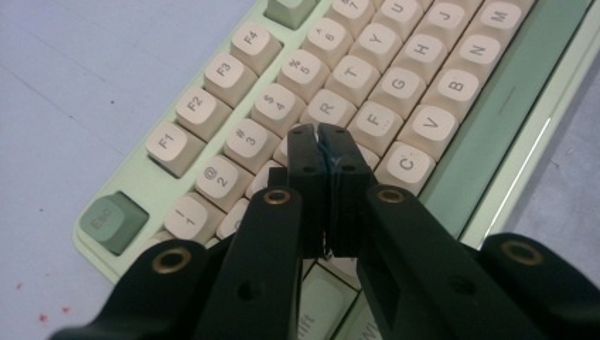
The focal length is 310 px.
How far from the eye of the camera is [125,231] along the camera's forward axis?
0.118 m

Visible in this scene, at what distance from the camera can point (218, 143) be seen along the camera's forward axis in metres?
0.128

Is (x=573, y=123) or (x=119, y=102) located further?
(x=119, y=102)

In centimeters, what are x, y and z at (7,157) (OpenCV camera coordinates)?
(-17.8, -0.8, 18.6)

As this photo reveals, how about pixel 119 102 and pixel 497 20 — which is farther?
pixel 119 102

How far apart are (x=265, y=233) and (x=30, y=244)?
6.67 inches

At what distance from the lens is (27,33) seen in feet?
0.732

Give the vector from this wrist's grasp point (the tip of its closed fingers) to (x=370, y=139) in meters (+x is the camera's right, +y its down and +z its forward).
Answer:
(0.022, -0.007, 0.009)

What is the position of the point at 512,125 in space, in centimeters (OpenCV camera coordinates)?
(7.7, -1.6, 11.0)

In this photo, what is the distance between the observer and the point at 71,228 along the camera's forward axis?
161mm

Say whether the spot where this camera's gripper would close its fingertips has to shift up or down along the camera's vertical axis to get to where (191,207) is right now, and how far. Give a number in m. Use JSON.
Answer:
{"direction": "down", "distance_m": 0.018}

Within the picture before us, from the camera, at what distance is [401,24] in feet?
0.430

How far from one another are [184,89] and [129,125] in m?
0.062

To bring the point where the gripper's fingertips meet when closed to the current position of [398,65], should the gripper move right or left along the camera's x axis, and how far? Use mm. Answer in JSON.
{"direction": "right", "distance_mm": 36}

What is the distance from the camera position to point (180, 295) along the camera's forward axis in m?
0.054

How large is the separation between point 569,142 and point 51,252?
9.96 inches

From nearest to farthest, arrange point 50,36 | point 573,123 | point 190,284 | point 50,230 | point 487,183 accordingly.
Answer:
point 190,284 → point 487,183 → point 573,123 → point 50,230 → point 50,36

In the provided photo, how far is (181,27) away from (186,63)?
0.098 ft

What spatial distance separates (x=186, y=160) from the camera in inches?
4.92

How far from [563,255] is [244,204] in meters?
0.125

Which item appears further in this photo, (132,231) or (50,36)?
(50,36)

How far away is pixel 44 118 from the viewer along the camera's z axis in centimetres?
19.2

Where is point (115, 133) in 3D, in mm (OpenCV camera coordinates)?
(-108, -21, 178)

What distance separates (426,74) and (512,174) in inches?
1.97

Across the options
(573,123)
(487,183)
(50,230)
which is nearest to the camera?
(487,183)

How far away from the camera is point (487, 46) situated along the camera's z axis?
121 mm

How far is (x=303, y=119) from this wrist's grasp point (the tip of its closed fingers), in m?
0.023
